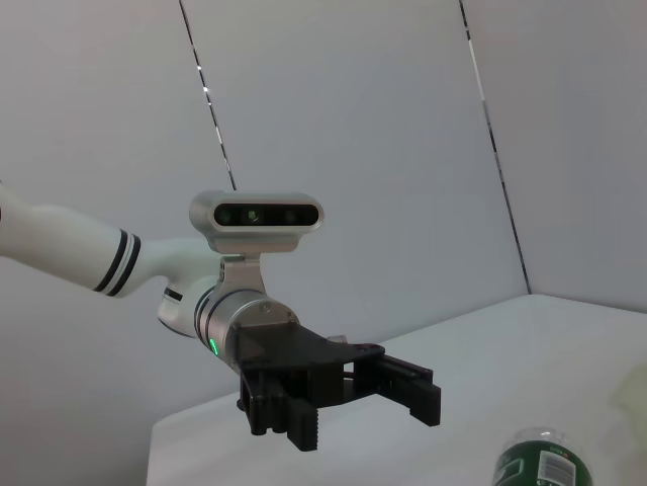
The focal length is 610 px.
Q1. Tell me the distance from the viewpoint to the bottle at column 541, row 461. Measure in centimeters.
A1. It's roughly 36.0cm from the lens.

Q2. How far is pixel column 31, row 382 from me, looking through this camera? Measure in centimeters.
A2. 79.7cm.

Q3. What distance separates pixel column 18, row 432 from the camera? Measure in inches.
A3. I'd estimate 31.3in.

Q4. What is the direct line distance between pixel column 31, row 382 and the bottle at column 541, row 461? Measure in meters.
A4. I get 0.671m.

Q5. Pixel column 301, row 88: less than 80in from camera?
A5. Yes.

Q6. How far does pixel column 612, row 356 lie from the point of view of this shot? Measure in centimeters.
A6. I'd estimate 63.7cm.

